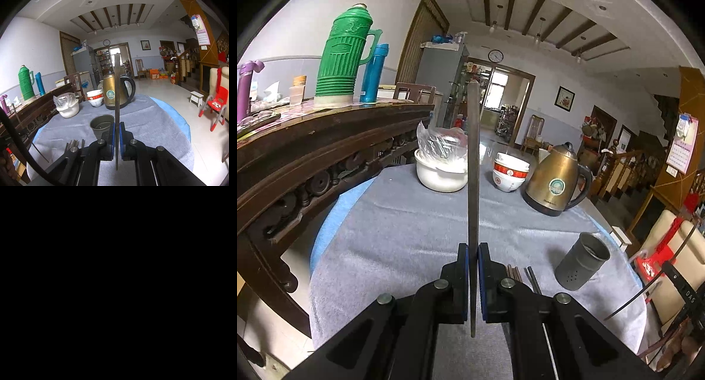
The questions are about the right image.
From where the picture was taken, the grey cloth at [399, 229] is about 34 cm away.
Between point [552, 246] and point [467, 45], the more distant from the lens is point [467, 45].
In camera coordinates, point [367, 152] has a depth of 46 cm.
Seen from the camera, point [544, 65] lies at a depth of 359 cm.
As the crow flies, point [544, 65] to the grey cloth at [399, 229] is 506 cm.
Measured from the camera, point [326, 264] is 21 cm away.
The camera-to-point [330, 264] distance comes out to 21 cm.
